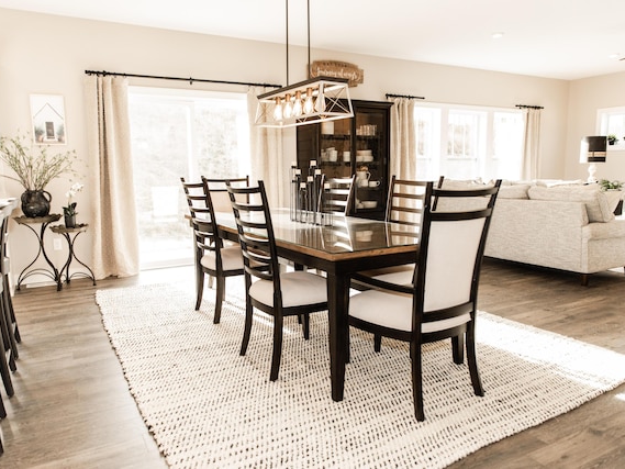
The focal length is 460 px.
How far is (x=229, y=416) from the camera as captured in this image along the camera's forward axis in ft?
7.04

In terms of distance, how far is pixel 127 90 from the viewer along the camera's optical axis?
4937mm

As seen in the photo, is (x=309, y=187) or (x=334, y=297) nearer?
(x=334, y=297)

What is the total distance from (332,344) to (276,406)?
402 mm

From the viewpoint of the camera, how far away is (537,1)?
4.51 meters

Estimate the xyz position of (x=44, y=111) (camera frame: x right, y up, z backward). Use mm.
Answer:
(-2679, 1229, -4614)

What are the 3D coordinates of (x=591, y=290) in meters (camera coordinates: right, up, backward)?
(2.58, -0.52, -4.32)

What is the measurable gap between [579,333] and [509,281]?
4.85 ft

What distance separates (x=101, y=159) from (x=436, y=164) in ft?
16.3

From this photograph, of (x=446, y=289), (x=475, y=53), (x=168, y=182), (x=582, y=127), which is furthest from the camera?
(x=582, y=127)

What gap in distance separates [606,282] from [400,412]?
11.5 feet

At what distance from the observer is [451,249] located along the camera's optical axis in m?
2.04

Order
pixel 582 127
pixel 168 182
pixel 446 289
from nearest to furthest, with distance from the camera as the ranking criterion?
pixel 446 289, pixel 168 182, pixel 582 127

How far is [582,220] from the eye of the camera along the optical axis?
4.35m

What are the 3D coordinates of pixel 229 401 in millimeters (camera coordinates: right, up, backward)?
(-412, -824, -2286)

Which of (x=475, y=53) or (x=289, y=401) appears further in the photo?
(x=475, y=53)

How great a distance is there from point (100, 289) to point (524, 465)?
396 cm

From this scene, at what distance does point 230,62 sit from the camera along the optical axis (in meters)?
5.50

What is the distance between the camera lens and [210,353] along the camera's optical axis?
114 inches

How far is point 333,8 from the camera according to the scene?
4.54m

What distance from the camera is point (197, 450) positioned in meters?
1.89

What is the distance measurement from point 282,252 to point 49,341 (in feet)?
6.03

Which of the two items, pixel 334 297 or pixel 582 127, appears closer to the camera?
pixel 334 297
